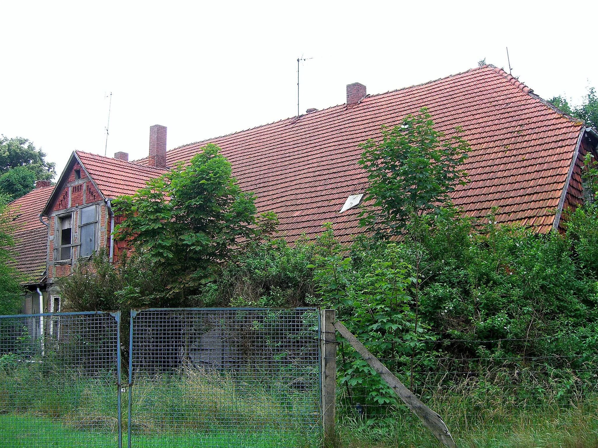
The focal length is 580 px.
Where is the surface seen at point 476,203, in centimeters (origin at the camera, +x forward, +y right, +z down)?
(1259, 388, -44)

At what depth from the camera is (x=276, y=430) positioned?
6172 mm

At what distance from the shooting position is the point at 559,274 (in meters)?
8.64

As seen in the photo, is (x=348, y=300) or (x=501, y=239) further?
(x=501, y=239)

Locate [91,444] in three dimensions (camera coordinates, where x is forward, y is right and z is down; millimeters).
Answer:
(6652, -2398, 2542)

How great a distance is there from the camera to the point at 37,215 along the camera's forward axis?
24.7 meters

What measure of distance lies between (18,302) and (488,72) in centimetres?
1590

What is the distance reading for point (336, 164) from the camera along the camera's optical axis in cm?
1683

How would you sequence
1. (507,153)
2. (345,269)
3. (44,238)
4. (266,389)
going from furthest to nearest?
1. (44,238)
2. (507,153)
3. (345,269)
4. (266,389)

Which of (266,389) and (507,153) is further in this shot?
(507,153)

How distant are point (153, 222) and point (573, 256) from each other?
7.62 metres

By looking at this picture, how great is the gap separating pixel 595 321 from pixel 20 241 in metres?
17.6

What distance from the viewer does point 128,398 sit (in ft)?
21.3

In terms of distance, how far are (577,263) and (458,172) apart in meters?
2.94

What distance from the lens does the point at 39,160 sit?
40808 mm

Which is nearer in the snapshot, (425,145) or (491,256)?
(491,256)

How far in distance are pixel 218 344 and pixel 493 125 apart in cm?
1045

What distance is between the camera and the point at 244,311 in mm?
7644

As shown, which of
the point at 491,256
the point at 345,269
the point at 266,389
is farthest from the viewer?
the point at 491,256

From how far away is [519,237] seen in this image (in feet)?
30.9

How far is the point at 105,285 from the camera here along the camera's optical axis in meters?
11.7

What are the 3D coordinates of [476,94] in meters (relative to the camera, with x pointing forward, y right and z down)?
(16.52, 5.09, -3.71)

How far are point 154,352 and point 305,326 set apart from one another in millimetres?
1883
